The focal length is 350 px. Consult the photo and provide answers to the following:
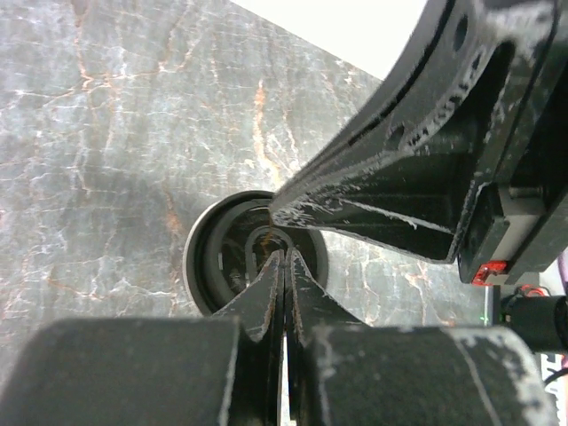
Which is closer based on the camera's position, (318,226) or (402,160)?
(402,160)

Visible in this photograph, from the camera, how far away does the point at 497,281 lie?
0.411 feet

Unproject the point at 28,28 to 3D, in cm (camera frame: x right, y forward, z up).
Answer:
(-23.1, 30.6, 16.4)

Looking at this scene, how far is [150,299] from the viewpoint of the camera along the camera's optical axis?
28.6 centimetres

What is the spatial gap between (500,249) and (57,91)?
0.351 metres

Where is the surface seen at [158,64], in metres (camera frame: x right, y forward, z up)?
(-0.130, 0.342, 0.148)

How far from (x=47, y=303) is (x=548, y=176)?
0.311 m

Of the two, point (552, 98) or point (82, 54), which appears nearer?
point (552, 98)

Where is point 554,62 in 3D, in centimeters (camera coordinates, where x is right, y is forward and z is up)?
(5.2, 6.7, 3.0)

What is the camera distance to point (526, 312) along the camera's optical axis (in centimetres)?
38.5

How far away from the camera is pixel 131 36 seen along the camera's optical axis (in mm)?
339

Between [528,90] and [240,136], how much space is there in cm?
30.5

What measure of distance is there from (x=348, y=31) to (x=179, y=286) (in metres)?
0.376

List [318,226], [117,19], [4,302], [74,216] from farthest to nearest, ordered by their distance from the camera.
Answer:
[117,19] → [74,216] → [4,302] → [318,226]

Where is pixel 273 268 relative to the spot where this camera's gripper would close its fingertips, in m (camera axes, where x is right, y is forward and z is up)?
(-0.004, -0.031, 0.000)

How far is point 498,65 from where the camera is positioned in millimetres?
73

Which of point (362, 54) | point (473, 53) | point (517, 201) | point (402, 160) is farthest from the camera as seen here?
point (362, 54)

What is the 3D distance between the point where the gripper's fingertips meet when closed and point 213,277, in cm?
5.5

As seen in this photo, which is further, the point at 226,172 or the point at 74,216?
the point at 226,172

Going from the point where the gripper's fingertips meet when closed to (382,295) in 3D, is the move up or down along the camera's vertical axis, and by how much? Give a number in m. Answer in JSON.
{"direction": "down", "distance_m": 0.068}

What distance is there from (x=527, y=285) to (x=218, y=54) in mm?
464

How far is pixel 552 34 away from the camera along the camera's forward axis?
64 mm

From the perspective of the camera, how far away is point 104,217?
28.9 centimetres

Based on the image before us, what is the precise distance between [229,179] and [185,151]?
4.9 centimetres

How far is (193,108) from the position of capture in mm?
344

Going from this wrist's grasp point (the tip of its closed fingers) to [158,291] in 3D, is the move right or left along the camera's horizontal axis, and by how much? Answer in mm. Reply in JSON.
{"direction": "left", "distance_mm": 108}

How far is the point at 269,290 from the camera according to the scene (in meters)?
0.098
